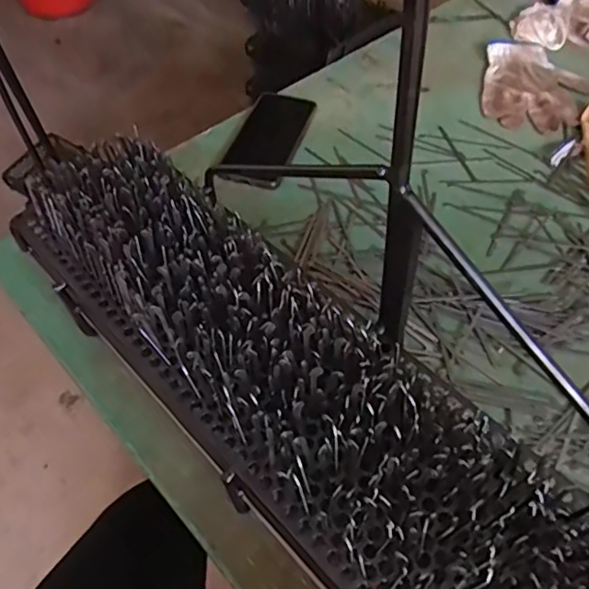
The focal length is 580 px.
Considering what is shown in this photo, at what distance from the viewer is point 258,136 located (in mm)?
699

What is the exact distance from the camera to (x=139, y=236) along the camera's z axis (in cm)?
42.8

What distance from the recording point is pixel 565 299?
0.55m

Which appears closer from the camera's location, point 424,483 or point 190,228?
point 424,483

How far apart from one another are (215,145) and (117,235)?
300 millimetres

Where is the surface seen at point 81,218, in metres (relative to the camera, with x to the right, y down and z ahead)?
(-0.168, -0.060, 0.455)

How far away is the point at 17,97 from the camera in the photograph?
963 millimetres

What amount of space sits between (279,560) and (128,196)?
296mm

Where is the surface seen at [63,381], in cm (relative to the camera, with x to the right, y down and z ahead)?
(-48.1, 18.1, 119.8)

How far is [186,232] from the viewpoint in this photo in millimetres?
423

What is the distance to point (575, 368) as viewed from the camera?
505 millimetres

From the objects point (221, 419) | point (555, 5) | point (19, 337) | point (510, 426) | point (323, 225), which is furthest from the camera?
point (19, 337)

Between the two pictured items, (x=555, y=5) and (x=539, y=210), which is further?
(x=555, y=5)

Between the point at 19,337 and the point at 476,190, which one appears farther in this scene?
the point at 19,337

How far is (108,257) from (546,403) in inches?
14.64

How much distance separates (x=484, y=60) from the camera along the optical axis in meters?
0.80

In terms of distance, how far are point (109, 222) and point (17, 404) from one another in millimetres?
905

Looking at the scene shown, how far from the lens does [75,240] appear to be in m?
0.44

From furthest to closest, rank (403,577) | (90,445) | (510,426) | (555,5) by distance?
1. (90,445)
2. (555,5)
3. (510,426)
4. (403,577)

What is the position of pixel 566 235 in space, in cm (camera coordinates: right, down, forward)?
(28.3, -6.2, 60.0)

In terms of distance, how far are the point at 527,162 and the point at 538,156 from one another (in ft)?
0.06

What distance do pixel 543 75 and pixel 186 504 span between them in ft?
2.29

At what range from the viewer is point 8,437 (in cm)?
112.5
